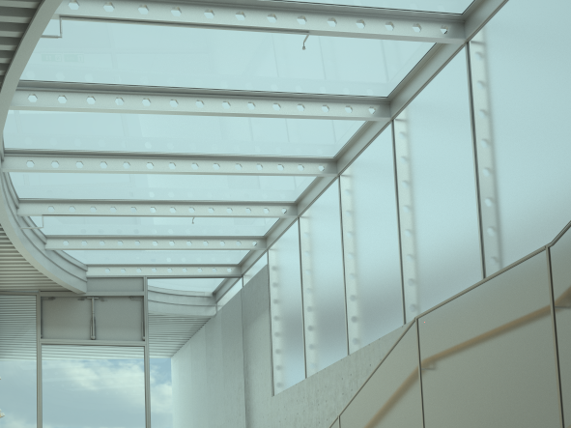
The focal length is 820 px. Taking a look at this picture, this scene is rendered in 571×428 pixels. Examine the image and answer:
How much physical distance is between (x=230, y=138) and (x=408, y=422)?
5.92 metres

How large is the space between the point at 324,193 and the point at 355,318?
2.26m

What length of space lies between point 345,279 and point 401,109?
241 cm

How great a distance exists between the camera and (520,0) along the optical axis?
8.16 metres

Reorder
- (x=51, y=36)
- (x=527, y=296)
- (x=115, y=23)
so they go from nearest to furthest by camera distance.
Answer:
(x=527, y=296) < (x=51, y=36) < (x=115, y=23)

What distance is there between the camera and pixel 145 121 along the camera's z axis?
10.3 meters

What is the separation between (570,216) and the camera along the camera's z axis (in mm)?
6999

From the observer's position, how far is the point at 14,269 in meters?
13.7

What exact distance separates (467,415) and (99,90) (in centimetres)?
593

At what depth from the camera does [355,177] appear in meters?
11.5

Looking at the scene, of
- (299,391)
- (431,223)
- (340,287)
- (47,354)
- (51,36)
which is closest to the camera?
(51,36)

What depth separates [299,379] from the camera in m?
12.9

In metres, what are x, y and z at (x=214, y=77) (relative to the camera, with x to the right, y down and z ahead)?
(-0.78, -1.40, 9.51)

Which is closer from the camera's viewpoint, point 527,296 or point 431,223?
point 527,296

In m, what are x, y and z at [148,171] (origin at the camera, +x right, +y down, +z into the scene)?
(-1.79, -0.52, 11.12)

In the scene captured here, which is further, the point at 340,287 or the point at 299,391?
the point at 299,391

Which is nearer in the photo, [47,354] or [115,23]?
[115,23]

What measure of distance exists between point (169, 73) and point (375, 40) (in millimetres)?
2162

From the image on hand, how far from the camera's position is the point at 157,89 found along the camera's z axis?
958 cm

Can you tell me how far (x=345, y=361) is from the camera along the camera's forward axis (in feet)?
36.3

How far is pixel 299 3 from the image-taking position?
27.5 feet

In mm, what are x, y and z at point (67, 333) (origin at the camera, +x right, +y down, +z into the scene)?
(-4062, 2167, 15111)

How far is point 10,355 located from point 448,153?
9.19 meters
